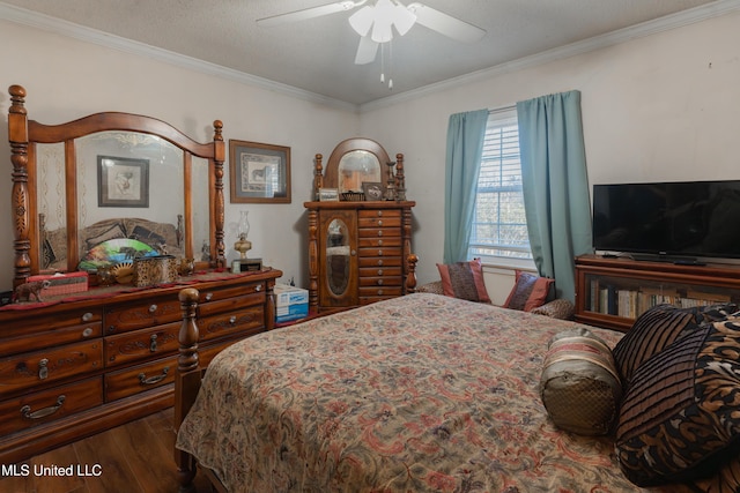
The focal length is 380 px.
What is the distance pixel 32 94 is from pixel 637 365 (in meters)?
3.57

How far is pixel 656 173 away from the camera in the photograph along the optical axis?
2744mm

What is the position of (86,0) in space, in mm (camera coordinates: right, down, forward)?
(-1717, -1490, 2324)

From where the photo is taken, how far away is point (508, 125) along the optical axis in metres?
3.54

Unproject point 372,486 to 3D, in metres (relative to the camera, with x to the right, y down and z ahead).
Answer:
(0.01, 0.58, 0.93)

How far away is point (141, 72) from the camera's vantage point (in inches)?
118

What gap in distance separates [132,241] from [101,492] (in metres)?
1.66

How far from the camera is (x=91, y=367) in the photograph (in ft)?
7.57

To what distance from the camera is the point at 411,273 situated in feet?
9.89

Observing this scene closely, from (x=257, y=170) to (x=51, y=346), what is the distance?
2179 millimetres

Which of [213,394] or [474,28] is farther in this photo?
[474,28]

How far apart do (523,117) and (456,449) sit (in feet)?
10.1

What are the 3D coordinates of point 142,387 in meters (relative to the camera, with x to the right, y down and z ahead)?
(-1.49, 0.93, 2.52)

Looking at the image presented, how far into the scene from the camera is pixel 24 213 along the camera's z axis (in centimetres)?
233

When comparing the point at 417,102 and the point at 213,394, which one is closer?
the point at 213,394

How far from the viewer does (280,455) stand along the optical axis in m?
1.18

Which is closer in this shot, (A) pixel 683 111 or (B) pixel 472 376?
(B) pixel 472 376

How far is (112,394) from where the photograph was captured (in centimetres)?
240

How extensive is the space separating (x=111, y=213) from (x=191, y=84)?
1290 mm

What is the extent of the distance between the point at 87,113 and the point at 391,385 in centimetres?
291

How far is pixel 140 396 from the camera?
2504 mm

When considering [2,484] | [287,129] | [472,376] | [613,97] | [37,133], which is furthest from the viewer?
[287,129]

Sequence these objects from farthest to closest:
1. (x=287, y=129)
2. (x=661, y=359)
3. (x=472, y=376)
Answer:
(x=287, y=129), (x=472, y=376), (x=661, y=359)
